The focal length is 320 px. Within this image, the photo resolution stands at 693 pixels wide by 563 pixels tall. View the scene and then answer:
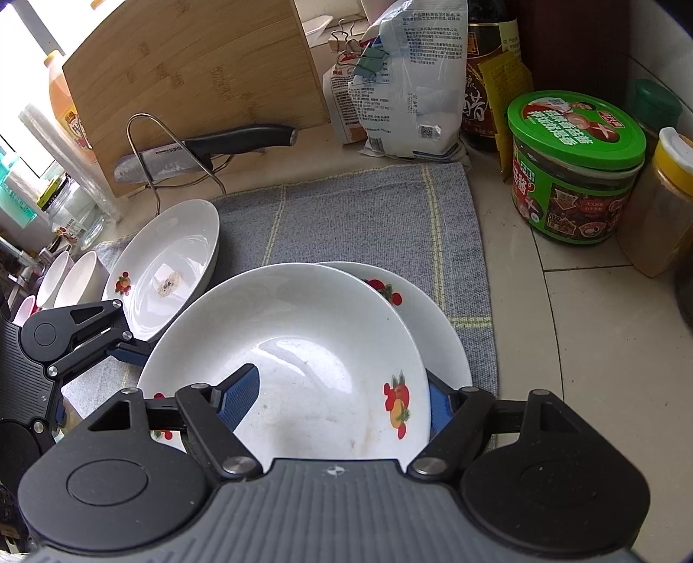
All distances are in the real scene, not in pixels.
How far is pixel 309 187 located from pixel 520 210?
0.197 m

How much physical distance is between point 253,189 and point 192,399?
29.4 centimetres

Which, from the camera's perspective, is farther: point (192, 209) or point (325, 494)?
point (192, 209)

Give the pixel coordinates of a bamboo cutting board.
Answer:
(195, 87)

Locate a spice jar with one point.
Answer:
(667, 199)

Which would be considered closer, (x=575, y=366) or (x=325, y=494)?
(x=325, y=494)

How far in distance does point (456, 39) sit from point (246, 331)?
251 millimetres

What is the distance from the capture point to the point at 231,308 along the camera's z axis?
0.634ft

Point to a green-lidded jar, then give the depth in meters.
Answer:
(576, 173), 0.138 meters

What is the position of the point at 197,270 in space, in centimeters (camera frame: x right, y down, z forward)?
(-13.6, -2.7, 29.7)

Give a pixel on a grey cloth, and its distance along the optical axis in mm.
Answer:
[368, 217], 262 mm

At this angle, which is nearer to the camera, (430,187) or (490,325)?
(490,325)

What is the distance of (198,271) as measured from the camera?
29.6cm

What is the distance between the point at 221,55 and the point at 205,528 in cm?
35.5

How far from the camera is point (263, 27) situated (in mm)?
215

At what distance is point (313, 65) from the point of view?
0.243 meters

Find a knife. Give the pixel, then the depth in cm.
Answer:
[208,150], 30.0 cm

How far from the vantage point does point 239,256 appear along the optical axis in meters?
0.294

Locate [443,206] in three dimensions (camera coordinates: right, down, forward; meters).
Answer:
(0.084, -0.071, 0.234)

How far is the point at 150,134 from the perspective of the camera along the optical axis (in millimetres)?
310

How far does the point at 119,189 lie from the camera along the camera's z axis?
38.5 centimetres

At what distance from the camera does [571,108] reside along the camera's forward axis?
0.489ft
